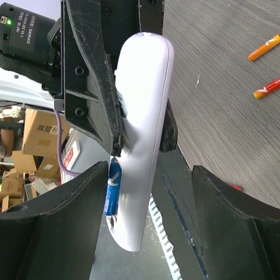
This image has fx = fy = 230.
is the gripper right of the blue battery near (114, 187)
yes
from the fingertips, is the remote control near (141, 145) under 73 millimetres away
yes
